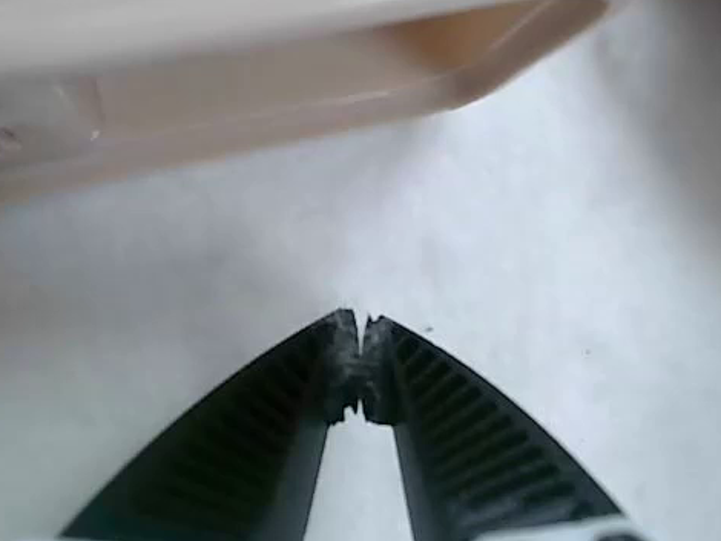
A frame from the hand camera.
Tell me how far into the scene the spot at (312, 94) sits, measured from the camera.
5.4 inches
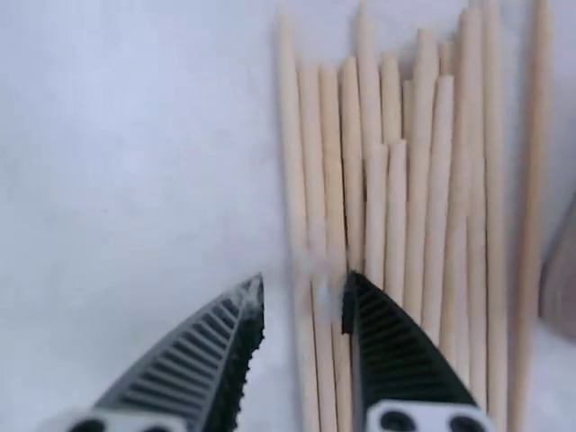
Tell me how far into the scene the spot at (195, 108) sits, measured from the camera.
4.8 inches
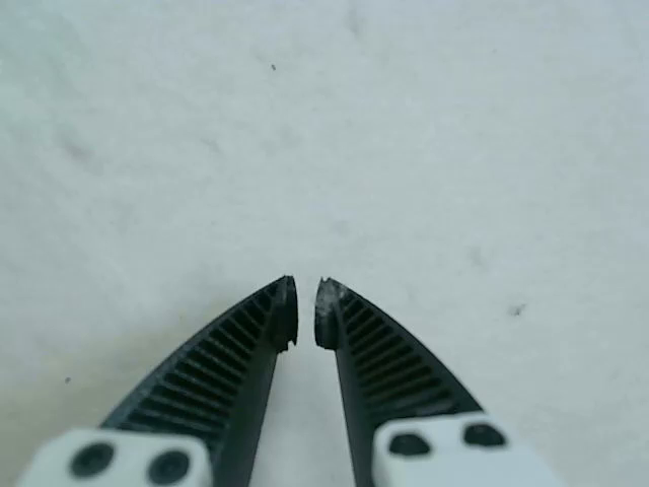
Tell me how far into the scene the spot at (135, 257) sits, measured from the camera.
5.3 inches
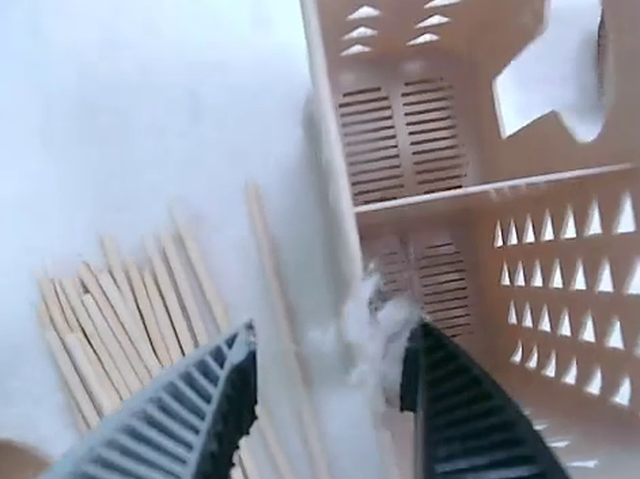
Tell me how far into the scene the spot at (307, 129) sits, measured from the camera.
10.5 inches
